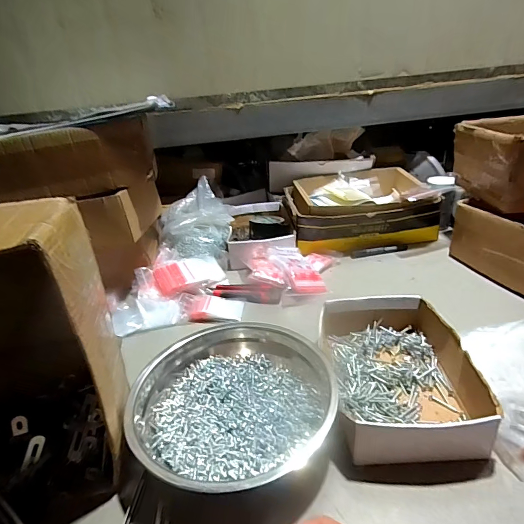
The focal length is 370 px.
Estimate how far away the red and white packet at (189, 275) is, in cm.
80.0
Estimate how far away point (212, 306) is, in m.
0.718
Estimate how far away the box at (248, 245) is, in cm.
95.2
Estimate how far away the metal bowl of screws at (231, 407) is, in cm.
48.0
